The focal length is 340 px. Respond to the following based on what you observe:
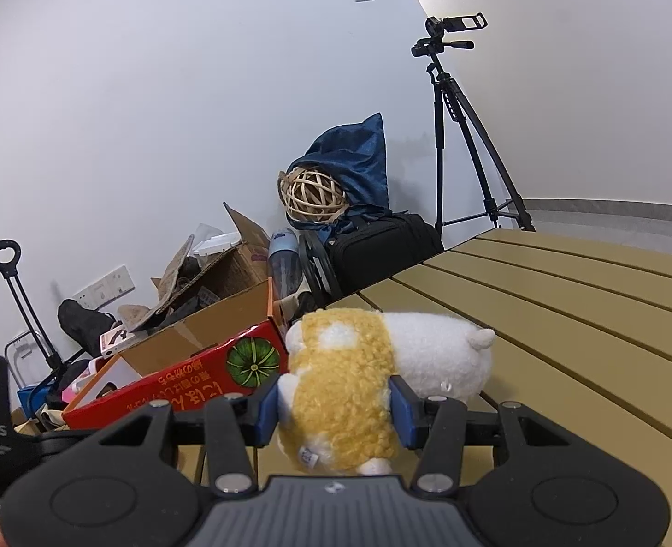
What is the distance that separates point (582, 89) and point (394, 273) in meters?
1.283

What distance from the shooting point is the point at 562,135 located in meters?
1.276

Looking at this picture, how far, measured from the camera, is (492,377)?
234 mm

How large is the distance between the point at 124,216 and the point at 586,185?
76.89 inches

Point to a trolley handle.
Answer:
[0,255]

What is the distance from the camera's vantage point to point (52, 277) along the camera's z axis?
0.958 meters

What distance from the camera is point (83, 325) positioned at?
2.942 ft

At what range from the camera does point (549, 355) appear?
0.735ft

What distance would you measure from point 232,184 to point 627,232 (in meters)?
1.803

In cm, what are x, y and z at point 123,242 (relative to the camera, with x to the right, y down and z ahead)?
(-72.8, -11.9, 101.4)

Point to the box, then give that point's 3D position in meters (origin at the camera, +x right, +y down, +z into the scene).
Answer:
[187,383], at (-0.166, 0.120, 0.342)

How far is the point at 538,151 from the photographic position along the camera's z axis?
147.4cm

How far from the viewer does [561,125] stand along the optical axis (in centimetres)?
125.9

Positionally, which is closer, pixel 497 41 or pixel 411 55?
pixel 411 55

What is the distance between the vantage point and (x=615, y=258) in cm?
30.3

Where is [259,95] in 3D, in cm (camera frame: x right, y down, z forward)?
(-25.8, -60.7, 103.5)

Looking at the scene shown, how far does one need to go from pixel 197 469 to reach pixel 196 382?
107 mm

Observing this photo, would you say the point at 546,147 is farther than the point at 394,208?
Yes

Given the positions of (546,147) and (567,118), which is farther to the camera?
(546,147)
